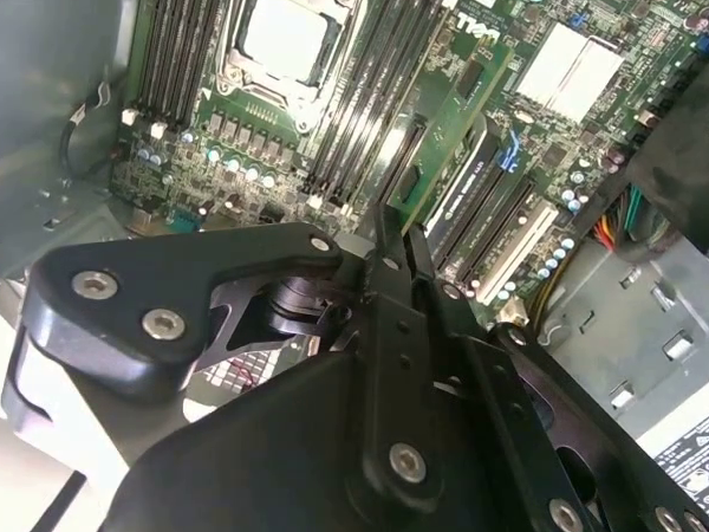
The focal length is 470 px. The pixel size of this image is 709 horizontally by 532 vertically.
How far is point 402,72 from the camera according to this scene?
11.08 inches

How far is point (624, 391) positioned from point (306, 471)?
22.7cm

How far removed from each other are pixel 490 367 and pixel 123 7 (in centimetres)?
30.2

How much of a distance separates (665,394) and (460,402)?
17.4 centimetres

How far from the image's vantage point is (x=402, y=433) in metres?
0.07

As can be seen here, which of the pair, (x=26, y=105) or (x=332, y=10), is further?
(x=332, y=10)

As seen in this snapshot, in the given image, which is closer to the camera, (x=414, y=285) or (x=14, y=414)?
(x=14, y=414)

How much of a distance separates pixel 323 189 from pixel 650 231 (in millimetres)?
200

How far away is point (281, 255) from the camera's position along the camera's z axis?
106mm

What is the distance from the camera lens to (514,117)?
0.942ft

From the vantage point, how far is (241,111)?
1.015 feet

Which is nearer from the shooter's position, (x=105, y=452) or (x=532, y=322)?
(x=105, y=452)

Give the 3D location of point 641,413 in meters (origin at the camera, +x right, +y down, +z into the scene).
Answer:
(0.138, 0.071, 0.222)

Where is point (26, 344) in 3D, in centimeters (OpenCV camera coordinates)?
(-5.2, 1.2, 7.4)

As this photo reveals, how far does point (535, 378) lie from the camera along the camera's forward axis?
11.3 cm

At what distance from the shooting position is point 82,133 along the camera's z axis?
0.29 meters

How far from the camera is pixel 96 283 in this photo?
7.5 centimetres

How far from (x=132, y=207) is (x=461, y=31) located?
25.8 centimetres

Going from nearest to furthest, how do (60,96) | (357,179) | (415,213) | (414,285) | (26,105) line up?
(414,285) < (415,213) < (26,105) < (60,96) < (357,179)

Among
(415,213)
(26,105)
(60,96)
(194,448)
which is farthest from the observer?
(60,96)

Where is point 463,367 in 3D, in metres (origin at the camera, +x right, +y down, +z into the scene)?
(0.023, 0.022, 0.100)

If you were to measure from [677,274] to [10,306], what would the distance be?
33.7 centimetres

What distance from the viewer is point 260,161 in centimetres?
32.6
